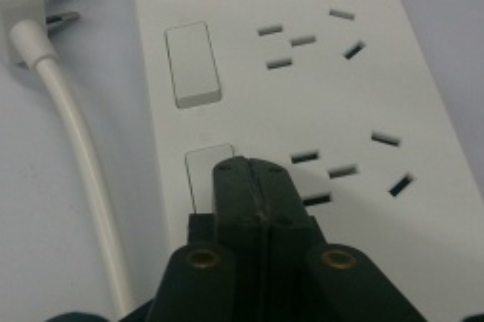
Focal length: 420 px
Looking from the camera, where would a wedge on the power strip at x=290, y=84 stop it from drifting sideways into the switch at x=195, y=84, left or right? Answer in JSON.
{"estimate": "left"}

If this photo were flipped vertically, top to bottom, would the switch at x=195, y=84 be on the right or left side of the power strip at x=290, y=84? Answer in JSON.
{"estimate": "left"}

